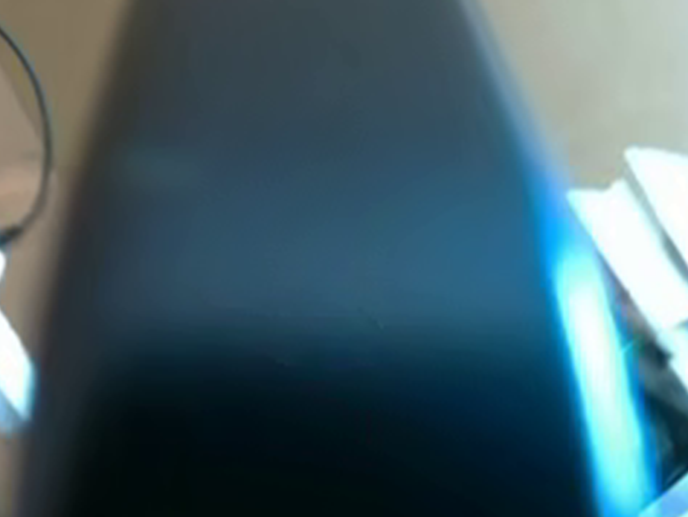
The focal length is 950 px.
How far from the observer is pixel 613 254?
1032mm

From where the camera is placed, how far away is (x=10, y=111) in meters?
0.896

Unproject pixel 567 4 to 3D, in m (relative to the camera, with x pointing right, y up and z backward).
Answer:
(0.212, 0.247, -0.948)

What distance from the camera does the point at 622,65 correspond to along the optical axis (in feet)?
3.182

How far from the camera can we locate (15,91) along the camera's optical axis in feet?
3.079

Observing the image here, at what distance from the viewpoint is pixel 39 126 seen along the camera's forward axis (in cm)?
96.2

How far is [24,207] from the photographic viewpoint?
828mm

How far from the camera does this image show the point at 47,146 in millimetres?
956

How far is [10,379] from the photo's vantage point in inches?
24.11

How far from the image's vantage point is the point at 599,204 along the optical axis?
39.92 inches
